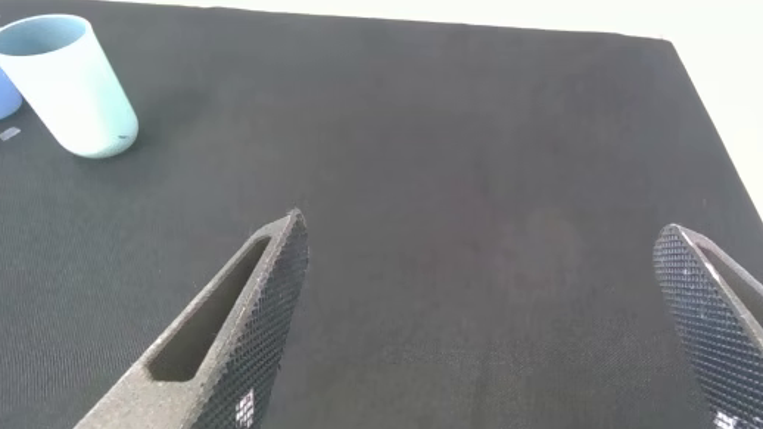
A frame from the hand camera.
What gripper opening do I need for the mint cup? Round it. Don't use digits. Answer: Seven centimetres.
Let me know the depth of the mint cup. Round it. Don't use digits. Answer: Thirty-eight centimetres.
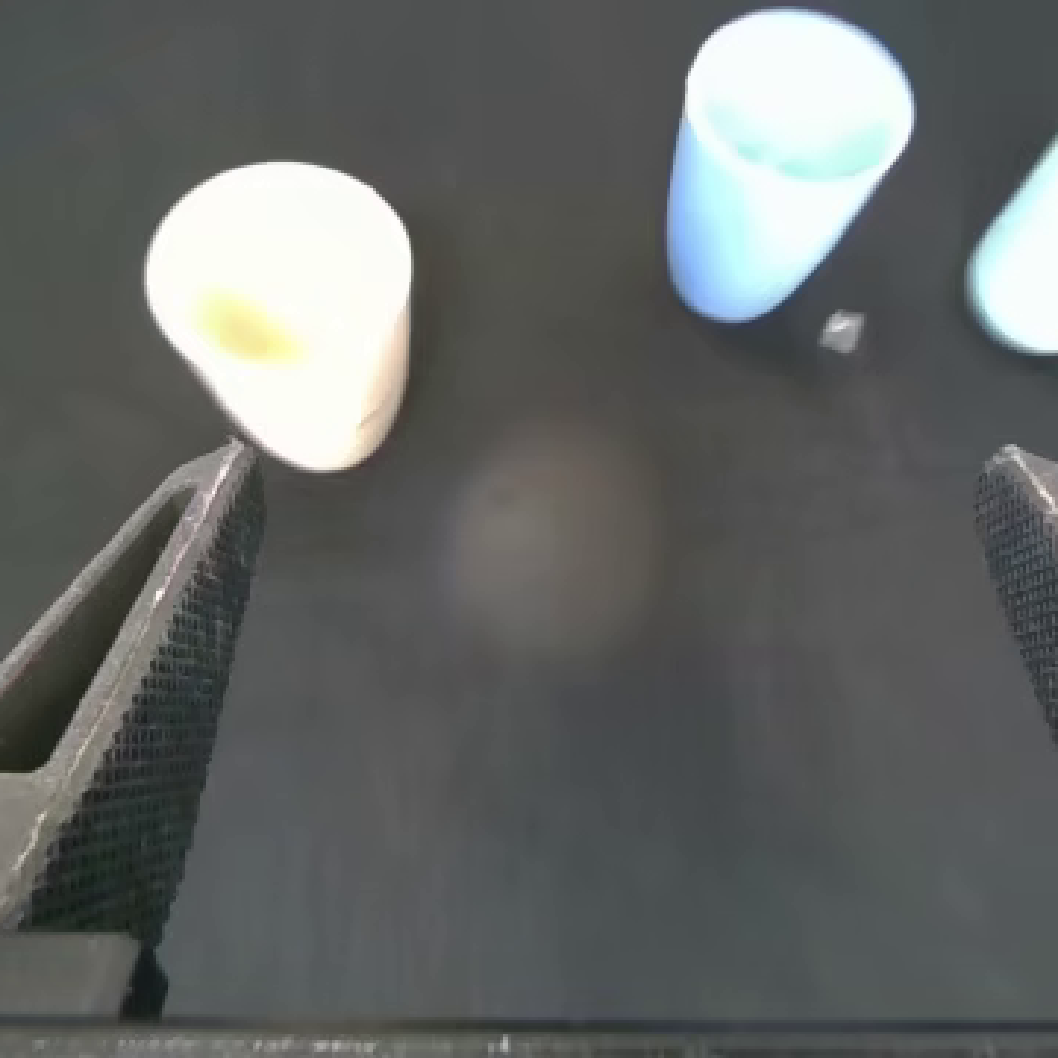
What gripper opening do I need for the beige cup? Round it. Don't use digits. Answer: Eight centimetres.
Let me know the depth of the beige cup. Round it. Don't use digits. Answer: Thirty-five centimetres.
